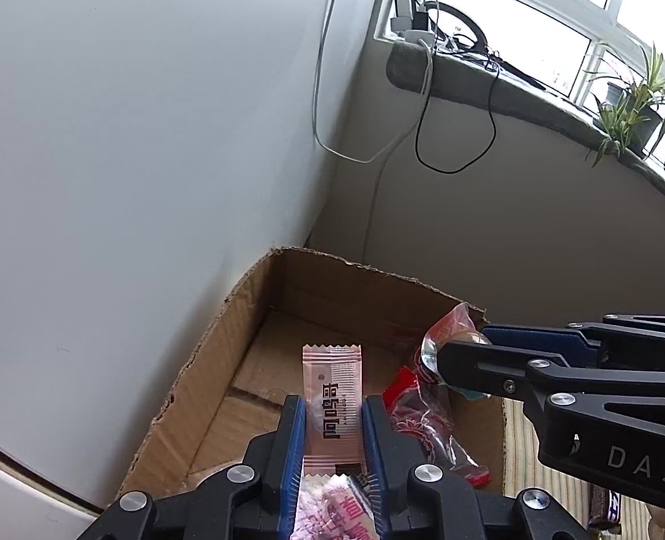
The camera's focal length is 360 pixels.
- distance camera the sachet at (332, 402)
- about 11.3 cm
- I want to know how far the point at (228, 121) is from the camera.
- about 17.2 cm
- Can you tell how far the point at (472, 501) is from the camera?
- about 5.8 cm
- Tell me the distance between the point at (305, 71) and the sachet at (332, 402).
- about 26.4 cm
